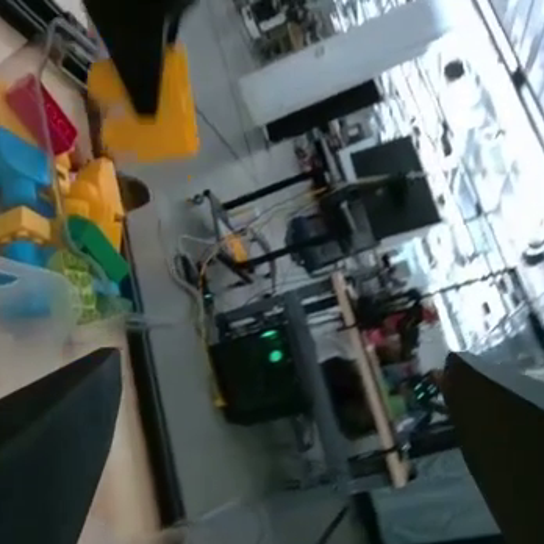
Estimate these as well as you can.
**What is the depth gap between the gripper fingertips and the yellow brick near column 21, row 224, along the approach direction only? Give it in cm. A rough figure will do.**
around 30 centimeters

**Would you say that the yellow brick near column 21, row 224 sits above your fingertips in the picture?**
yes

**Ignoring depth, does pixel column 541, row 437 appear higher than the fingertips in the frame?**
no

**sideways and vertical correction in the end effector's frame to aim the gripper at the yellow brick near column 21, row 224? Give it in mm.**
183 millimeters to the left; 42 millimeters down

